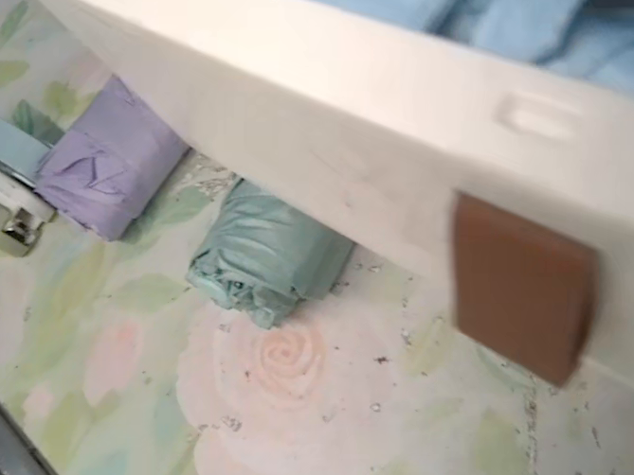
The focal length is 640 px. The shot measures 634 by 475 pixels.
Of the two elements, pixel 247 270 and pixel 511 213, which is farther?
pixel 247 270

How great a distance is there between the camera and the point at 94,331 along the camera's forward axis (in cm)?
36.3

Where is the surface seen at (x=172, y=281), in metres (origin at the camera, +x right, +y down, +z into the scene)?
(-0.081, 0.022, 0.360)

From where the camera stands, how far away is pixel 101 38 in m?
0.126

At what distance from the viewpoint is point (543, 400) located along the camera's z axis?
271 millimetres

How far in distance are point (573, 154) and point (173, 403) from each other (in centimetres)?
28.7

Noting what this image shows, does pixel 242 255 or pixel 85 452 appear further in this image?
pixel 85 452

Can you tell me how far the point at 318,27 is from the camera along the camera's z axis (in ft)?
0.298

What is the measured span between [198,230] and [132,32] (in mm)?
263

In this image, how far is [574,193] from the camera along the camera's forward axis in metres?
0.074

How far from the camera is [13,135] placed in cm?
40.0

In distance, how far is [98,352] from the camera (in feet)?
1.172

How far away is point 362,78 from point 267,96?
19 millimetres

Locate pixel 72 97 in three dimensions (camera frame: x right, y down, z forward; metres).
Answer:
(-0.176, -0.095, 0.456)

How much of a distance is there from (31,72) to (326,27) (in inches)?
18.14

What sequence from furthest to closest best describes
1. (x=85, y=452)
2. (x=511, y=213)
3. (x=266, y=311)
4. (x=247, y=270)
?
(x=85, y=452) > (x=266, y=311) > (x=247, y=270) > (x=511, y=213)

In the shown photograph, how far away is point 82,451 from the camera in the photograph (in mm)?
335
